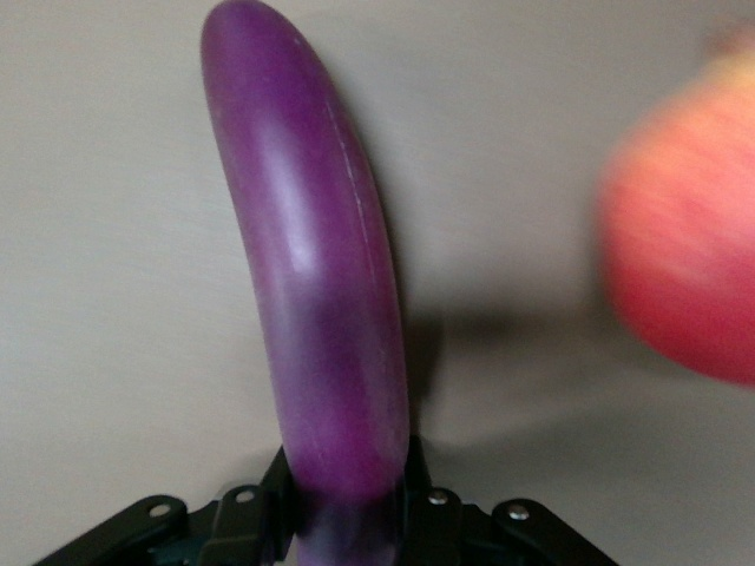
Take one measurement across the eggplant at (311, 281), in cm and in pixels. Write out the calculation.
Physical size ≈ 3.3 cm
Endpoints: (255, 293), (392, 265)
Size in the image = sqrt((392 - 255)^2 + (293 - 265)^2) = 140 px
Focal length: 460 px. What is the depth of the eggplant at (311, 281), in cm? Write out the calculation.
Distance from the camera = focal length * physical size / size in the image = 460 * 3.3 / 140 = 10.8 cm
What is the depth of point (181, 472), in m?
0.161
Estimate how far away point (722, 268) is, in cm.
9.4
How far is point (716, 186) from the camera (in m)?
0.095
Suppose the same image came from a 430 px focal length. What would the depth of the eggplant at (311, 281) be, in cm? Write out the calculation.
Distance from the camera = focal length * physical size / size in the image = 430 * 3.3 / 140 = 10.1 cm
